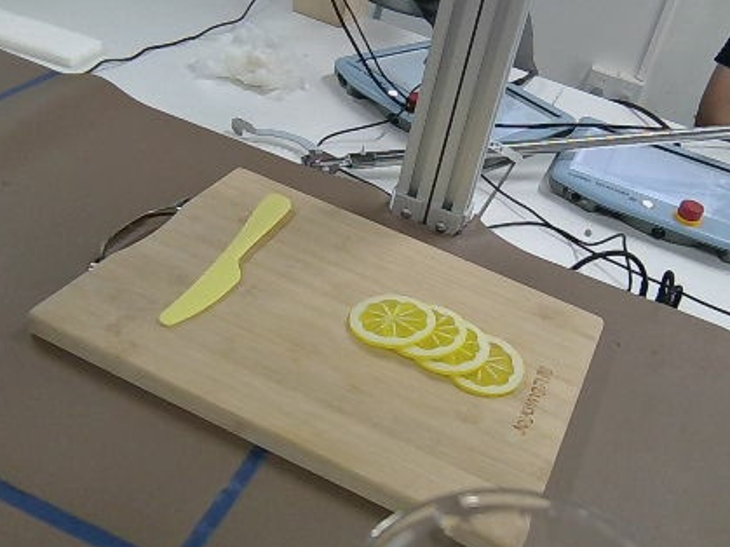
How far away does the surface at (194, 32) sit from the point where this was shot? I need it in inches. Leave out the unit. 48
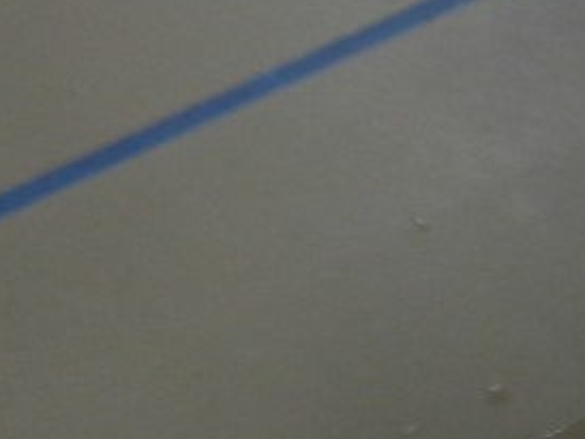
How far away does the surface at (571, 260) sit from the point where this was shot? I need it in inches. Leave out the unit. 12
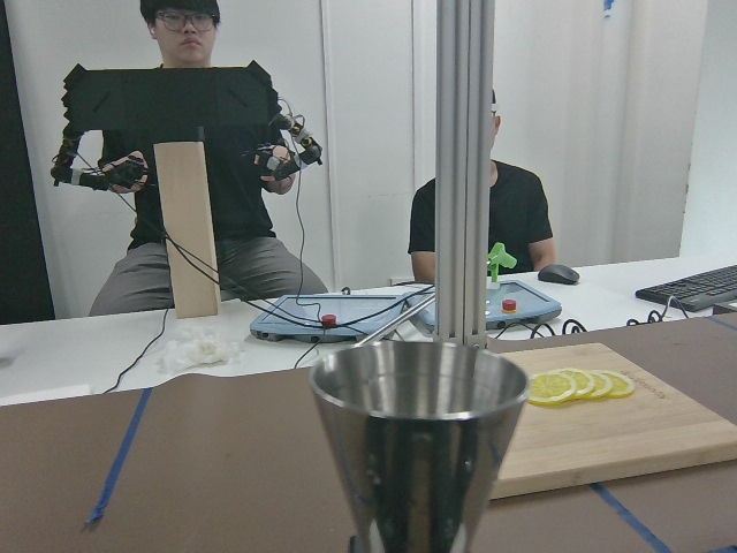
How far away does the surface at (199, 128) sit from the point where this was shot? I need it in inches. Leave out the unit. 46
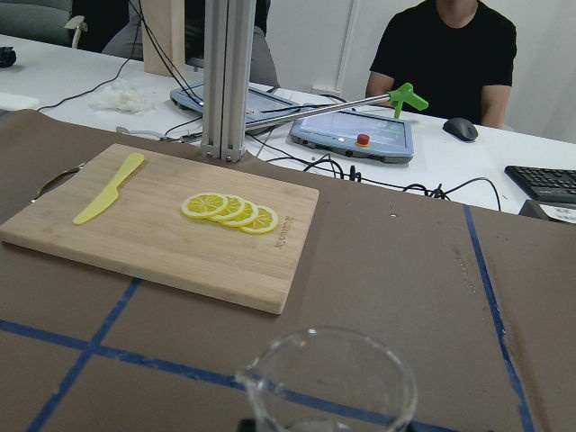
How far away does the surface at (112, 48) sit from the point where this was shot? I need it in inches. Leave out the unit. 56
